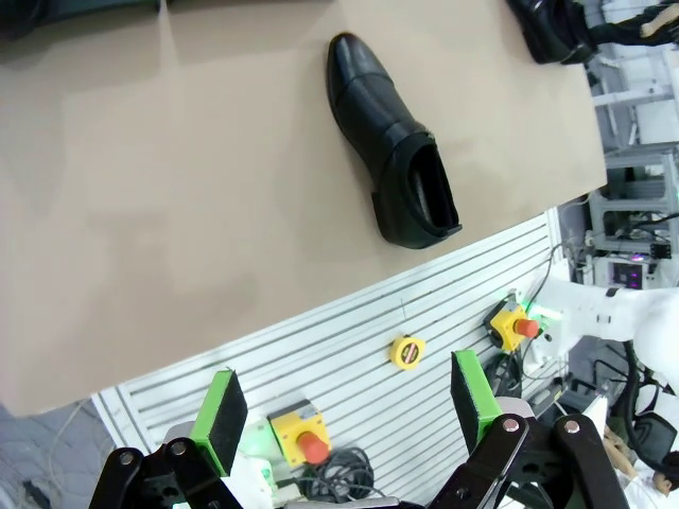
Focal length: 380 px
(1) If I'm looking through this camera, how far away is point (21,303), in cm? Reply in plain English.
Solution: Point (21,303) appears at a camera distance of 29.0 centimetres.
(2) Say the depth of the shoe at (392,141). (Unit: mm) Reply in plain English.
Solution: In camera coordinates, the shoe at (392,141) has a depth of 384 millimetres.
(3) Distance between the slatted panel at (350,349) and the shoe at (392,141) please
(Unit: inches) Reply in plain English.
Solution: The real-world distance between the slatted panel at (350,349) and the shoe at (392,141) is approximately 14.6 inches.
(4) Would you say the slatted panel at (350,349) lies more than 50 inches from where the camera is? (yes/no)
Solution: no
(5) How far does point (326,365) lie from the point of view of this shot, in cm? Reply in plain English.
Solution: Point (326,365) sits 61.5 centimetres from the camera.
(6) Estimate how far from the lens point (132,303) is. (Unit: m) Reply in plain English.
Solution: In camera coordinates, point (132,303) has a depth of 0.348 metres.
